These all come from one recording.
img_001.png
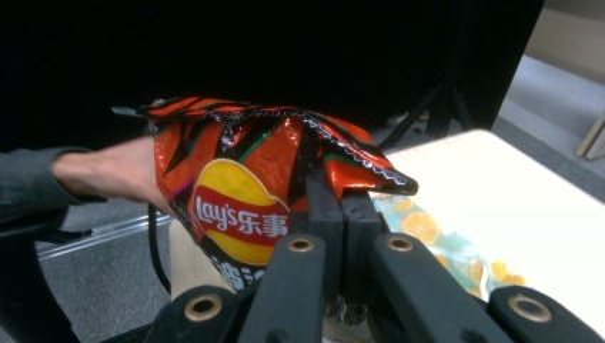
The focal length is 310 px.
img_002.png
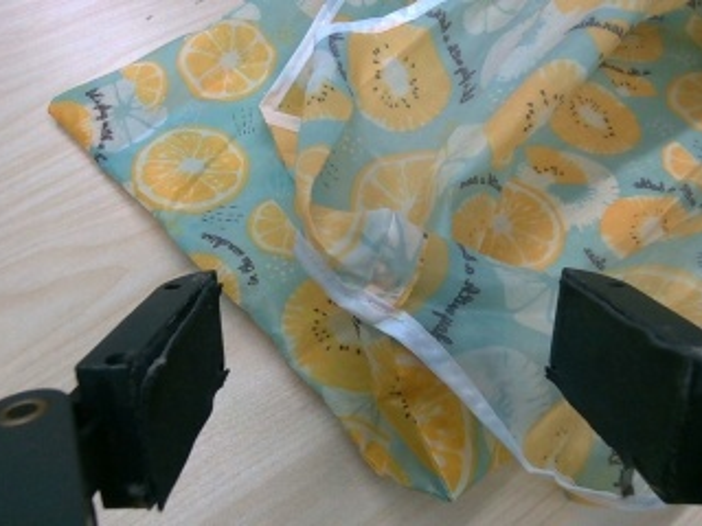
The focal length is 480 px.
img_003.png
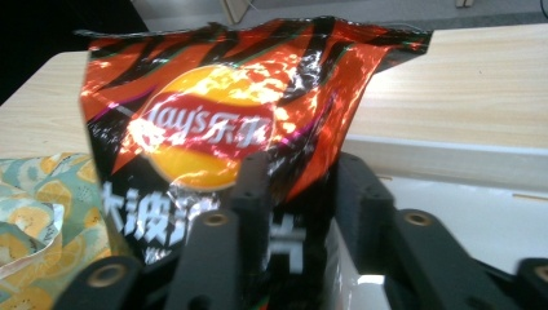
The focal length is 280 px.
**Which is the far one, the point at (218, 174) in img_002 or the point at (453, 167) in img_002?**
That would be the point at (218, 174) in img_002.

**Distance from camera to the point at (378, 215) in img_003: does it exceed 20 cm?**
No

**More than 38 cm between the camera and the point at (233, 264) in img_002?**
No

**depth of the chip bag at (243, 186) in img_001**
The depth is 12.9 cm.

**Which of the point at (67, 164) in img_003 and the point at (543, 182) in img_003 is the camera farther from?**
The point at (67, 164) in img_003 is more distant.

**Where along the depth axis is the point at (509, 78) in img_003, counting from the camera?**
Roughly 27.5 cm from the viewpoint.

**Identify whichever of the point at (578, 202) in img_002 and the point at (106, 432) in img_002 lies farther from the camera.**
Looks like the point at (578, 202) in img_002.

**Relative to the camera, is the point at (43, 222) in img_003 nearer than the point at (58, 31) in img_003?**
Yes

